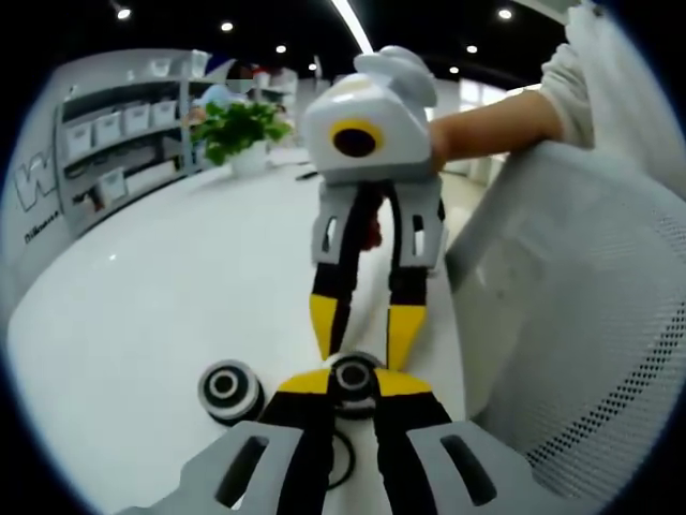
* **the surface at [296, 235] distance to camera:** 0.32 metres
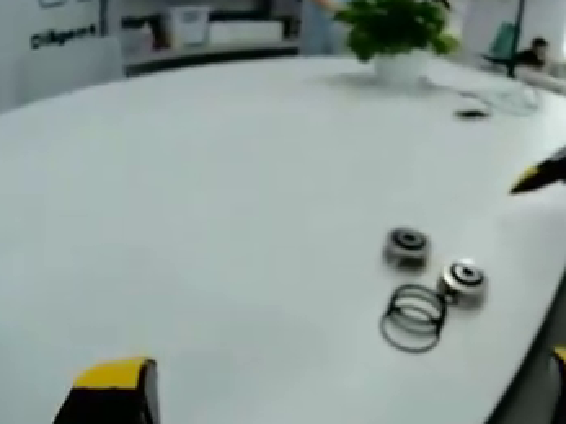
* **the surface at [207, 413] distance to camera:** 0.17 metres
